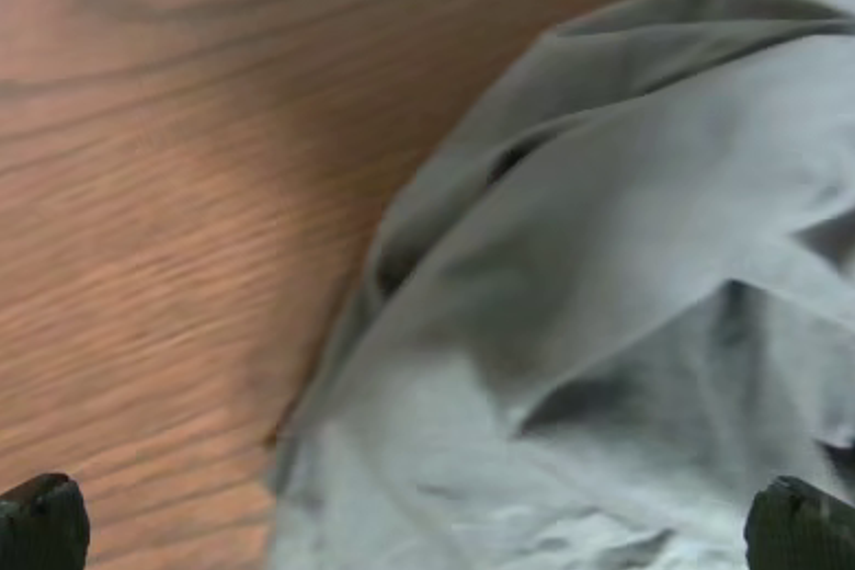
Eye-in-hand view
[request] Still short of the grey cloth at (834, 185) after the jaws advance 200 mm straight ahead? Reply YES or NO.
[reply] NO.
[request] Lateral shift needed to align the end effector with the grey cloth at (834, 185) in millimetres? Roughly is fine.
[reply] right: 101
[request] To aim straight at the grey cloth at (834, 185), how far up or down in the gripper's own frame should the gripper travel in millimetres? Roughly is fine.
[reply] up: 13
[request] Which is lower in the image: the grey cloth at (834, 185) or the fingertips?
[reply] The fingertips.
